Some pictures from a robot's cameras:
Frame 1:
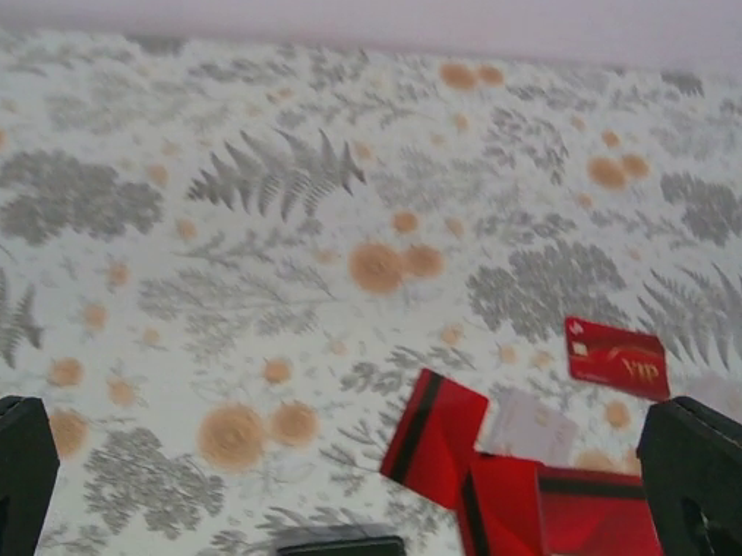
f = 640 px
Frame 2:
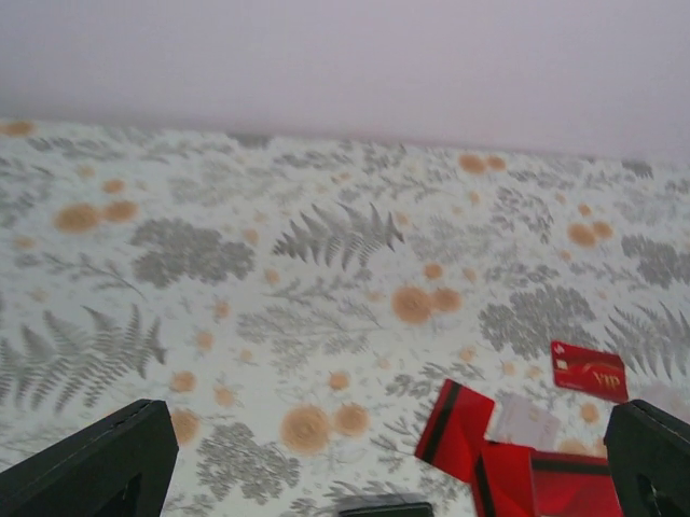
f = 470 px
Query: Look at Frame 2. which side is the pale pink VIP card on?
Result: right
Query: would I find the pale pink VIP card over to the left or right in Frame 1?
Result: right
